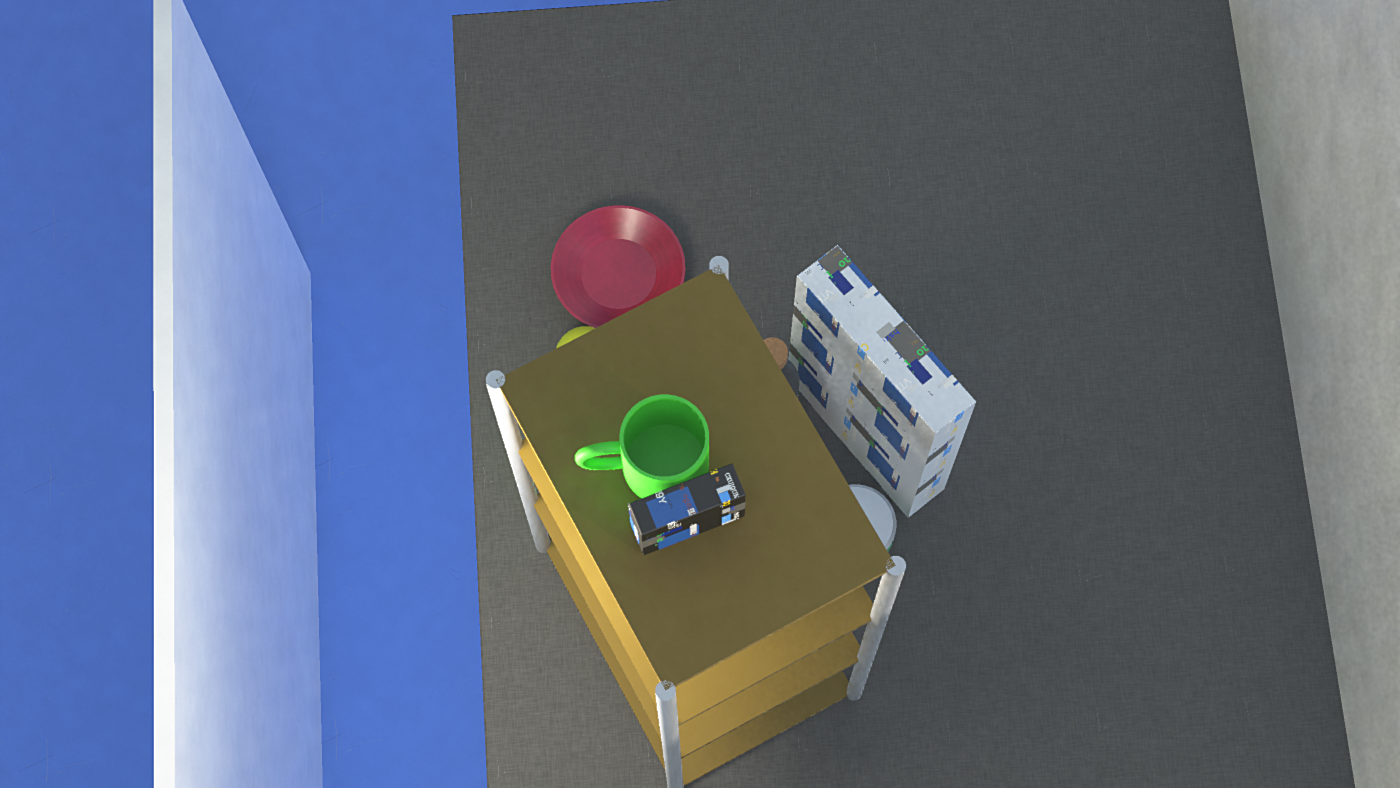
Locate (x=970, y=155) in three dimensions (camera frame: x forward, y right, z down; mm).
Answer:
(2554, 302, -267)

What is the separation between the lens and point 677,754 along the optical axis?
207.3cm

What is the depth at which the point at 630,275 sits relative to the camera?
2.508m

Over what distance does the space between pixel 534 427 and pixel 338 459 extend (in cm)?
146.9

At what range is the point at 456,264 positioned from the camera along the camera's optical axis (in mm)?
3374

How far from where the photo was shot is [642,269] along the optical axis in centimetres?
251.0

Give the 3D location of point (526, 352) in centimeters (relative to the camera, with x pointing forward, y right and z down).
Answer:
(248.5, -18.9, -4.5)

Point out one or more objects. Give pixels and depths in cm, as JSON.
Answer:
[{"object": "box", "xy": [876, 382], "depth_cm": 218.7}]

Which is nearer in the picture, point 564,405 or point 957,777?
point 564,405

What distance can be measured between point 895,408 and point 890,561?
1.244 ft

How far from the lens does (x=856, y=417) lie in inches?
91.94

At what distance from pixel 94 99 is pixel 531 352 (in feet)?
4.207

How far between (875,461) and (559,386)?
595 millimetres

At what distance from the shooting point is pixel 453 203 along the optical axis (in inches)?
134.00

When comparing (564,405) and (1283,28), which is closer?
(564,405)

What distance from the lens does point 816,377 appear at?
2367 mm

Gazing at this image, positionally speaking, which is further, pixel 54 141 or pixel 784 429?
pixel 54 141

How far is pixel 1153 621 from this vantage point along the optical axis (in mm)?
2391
